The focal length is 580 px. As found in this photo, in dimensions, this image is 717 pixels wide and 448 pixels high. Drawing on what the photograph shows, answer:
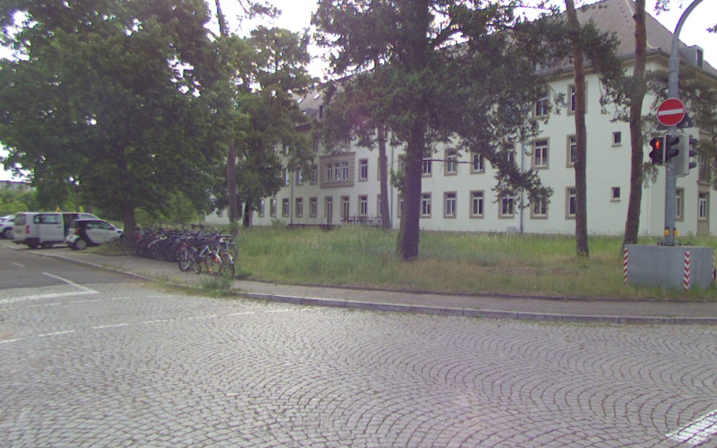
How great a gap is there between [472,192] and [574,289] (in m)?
35.8

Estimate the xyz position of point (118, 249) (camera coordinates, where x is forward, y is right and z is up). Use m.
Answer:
(25.44, -10.20, -1.04)

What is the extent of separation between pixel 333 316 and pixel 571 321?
3916 mm

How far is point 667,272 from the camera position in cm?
1229

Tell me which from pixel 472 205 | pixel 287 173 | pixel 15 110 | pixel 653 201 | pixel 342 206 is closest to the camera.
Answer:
pixel 15 110

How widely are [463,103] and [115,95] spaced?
14.6m

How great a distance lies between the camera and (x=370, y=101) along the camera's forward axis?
38.6ft

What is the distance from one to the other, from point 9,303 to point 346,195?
50.2 metres

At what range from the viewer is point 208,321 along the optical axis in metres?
8.87

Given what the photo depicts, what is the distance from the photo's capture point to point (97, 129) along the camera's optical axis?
25.4 meters

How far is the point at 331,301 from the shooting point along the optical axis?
11270 millimetres

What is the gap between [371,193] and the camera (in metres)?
57.2

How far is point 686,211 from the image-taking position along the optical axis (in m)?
38.5

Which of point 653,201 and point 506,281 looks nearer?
point 506,281

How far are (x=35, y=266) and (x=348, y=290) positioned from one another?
1141 centimetres

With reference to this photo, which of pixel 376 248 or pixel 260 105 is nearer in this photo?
pixel 376 248

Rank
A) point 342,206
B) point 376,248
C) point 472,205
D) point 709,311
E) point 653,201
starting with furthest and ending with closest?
point 342,206, point 472,205, point 653,201, point 376,248, point 709,311

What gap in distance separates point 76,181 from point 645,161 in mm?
24143

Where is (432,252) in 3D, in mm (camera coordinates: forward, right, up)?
(19102, 2456, -920)

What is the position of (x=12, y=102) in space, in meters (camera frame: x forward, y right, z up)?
(21.51, -12.37, 4.21)

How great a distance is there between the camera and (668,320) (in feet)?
32.2

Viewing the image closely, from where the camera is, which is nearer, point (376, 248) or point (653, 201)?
point (376, 248)

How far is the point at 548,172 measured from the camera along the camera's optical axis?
41.5 metres
